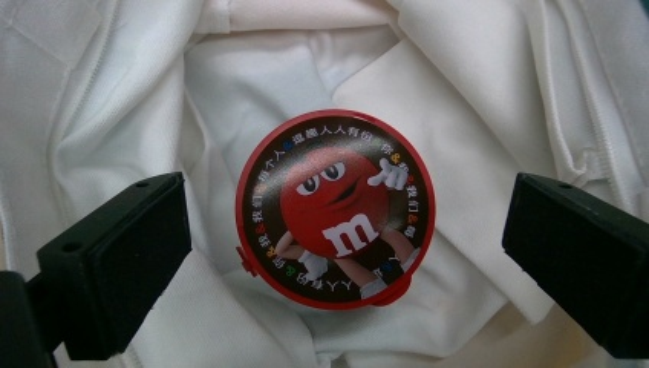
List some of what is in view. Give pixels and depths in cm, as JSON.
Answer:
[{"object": "round red candy tin", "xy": [334, 209], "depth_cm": 10.3}]

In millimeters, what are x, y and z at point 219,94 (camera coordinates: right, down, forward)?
(-60, -51, 189)

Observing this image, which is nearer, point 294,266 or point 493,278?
point 294,266

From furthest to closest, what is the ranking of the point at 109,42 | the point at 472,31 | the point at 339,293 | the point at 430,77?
the point at 430,77 → the point at 472,31 → the point at 109,42 → the point at 339,293

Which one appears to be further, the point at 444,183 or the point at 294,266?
the point at 444,183

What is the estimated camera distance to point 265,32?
189mm

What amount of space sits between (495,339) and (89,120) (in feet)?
0.683

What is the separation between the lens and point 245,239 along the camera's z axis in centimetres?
10.4

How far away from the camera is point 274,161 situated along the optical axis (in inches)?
4.20

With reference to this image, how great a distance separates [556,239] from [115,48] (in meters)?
0.166

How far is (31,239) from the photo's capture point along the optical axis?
0.329 ft

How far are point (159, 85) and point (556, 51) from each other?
0.174m

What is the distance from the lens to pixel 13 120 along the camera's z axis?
4.18 inches

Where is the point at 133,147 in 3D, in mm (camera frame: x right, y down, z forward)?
(-82, -16, 142)

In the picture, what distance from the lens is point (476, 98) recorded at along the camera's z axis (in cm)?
16.4

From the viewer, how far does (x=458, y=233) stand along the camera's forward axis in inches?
6.44

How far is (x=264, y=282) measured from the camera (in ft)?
0.491

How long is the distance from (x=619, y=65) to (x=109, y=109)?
196 mm
